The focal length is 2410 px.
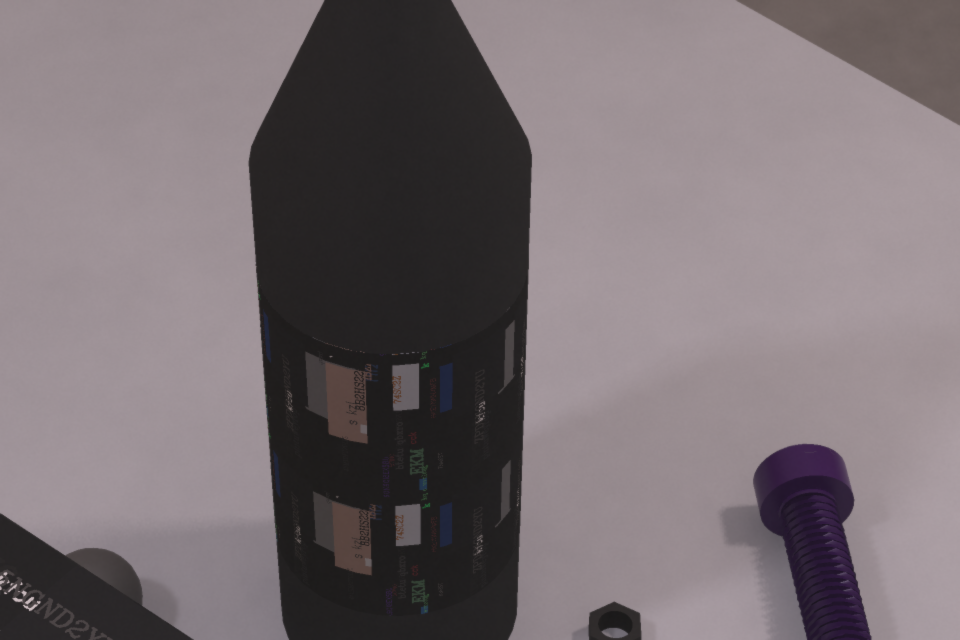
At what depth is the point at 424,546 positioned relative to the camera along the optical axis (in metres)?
0.698

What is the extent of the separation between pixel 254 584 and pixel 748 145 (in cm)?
28.6

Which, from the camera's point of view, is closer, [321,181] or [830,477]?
[321,181]

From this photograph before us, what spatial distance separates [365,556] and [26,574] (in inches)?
7.84

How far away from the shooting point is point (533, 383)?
2.774 ft

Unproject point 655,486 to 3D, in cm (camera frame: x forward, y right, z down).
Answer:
(81.1, 5.9, 5.6)

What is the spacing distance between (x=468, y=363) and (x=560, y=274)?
23.6 cm

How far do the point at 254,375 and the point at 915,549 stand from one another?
0.236 meters

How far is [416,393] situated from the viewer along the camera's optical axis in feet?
2.145

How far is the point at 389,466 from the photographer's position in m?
0.673

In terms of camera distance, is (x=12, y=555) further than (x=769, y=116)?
No

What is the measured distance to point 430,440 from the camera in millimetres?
668

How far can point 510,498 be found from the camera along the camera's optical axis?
2.343ft

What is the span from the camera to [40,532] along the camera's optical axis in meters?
0.794

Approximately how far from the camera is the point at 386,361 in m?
0.644

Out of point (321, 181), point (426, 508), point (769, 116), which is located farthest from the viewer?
point (769, 116)

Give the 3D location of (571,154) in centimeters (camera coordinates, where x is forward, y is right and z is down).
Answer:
(93.6, 3.6, -6.4)
